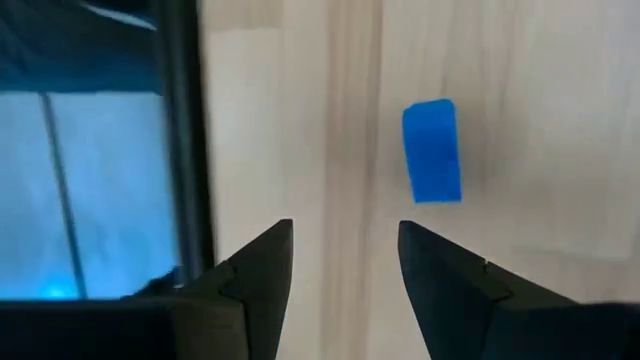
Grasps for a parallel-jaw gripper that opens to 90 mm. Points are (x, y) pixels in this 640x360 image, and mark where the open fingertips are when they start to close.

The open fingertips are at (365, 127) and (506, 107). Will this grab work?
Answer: Yes

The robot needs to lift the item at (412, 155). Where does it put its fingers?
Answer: [[383, 156], [490, 145]]

